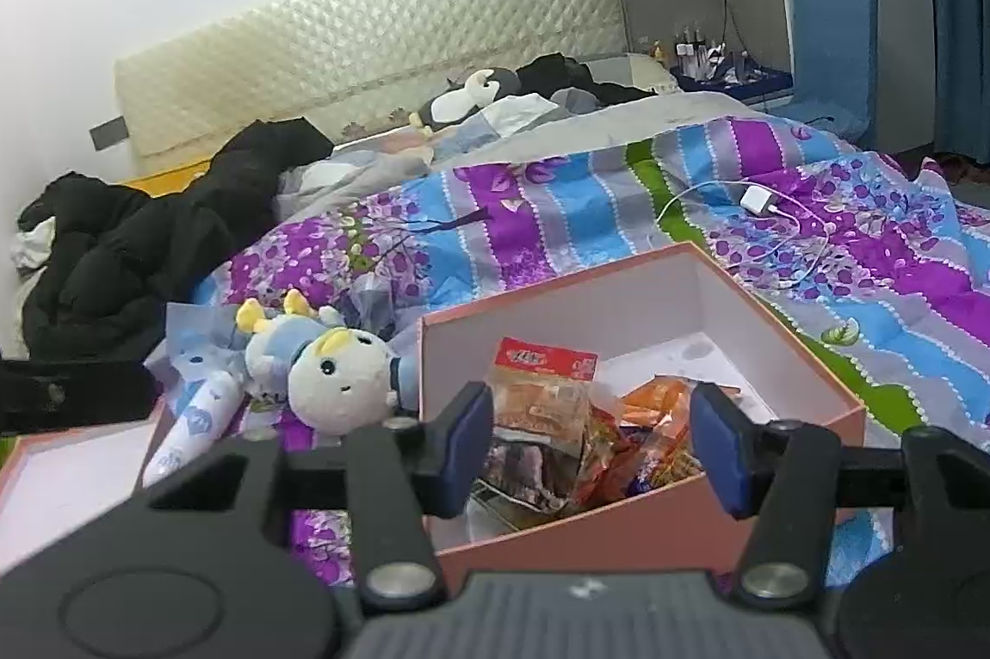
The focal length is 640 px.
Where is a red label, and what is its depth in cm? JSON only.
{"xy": [516, 354], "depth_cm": 66.5}
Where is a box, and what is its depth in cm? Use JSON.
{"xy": [664, 311], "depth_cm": 73.2}
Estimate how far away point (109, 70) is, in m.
1.792
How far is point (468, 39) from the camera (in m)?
2.102
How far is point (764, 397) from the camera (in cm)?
60.2
